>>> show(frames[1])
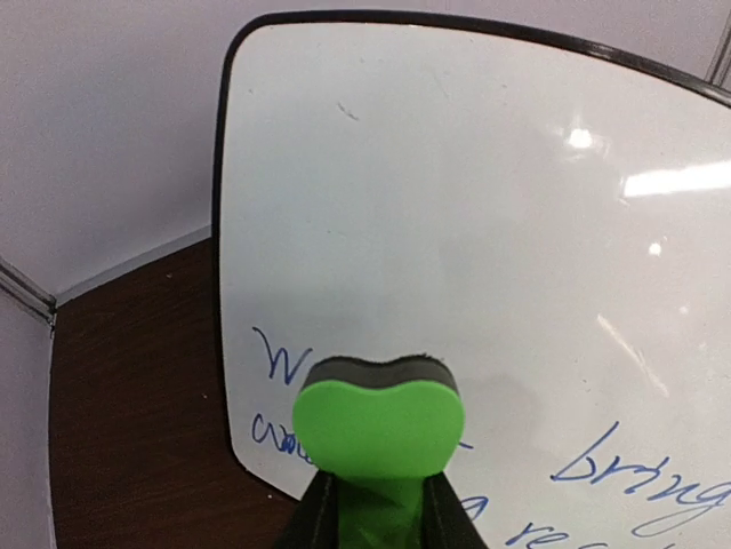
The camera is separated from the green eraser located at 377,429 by 8.2 centimetres.
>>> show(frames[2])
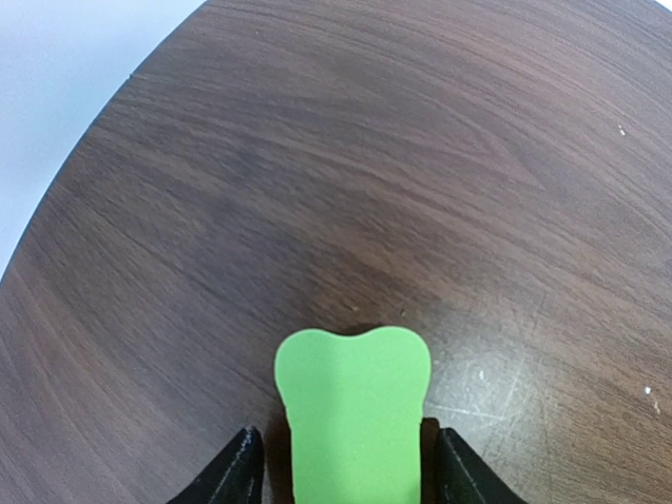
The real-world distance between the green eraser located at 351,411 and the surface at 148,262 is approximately 9.2 centimetres.
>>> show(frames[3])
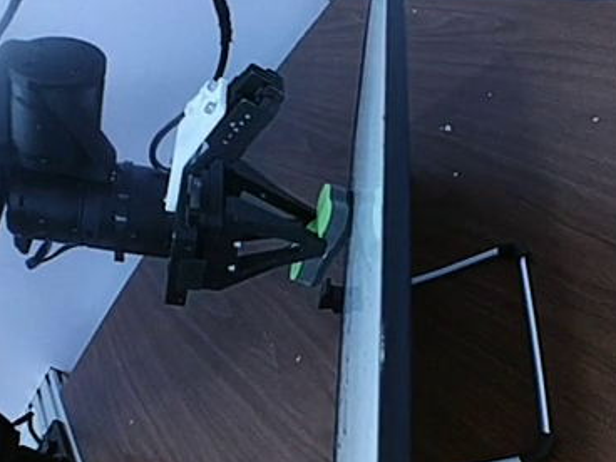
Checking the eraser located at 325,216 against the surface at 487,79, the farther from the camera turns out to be the surface at 487,79.
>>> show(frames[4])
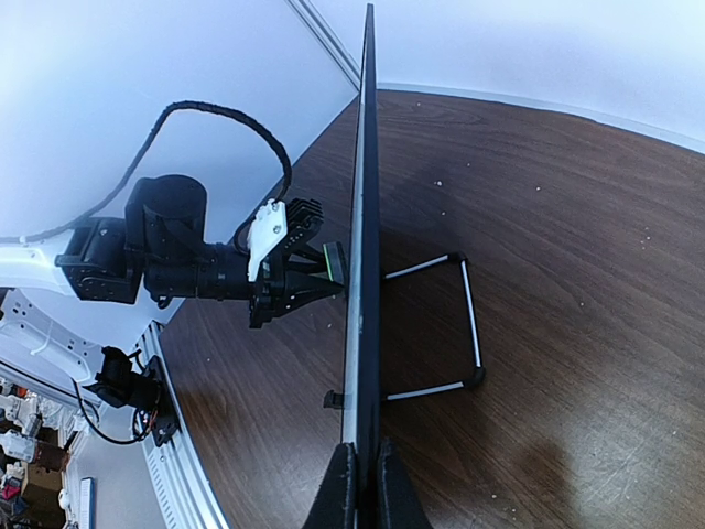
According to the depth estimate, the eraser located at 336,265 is 39.2 centimetres from the camera.
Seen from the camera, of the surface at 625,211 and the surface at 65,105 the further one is the surface at 65,105.
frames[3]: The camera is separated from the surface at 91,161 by 31.9 centimetres.
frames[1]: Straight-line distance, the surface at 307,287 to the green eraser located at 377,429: 10.4 centimetres.
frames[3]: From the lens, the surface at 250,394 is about 49.1 centimetres away.
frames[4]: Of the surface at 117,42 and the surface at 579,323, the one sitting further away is the surface at 117,42.
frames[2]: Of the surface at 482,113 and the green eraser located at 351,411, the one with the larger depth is the surface at 482,113.
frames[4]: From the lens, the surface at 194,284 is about 33.7 centimetres away.
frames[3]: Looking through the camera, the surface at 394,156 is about 13.0 centimetres away.
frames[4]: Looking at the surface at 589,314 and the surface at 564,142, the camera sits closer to the surface at 589,314.
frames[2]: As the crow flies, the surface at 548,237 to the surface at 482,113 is 5.5 centimetres.
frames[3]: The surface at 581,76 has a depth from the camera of 41.7 centimetres.
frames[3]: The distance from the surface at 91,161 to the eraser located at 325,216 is 15.3 centimetres.
